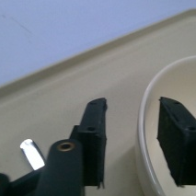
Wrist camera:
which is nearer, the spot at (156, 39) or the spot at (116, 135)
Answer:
spot at (116, 135)
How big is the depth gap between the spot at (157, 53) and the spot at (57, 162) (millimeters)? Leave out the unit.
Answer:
161
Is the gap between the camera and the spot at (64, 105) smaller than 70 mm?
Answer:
No
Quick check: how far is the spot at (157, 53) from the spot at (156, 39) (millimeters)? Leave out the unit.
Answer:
25
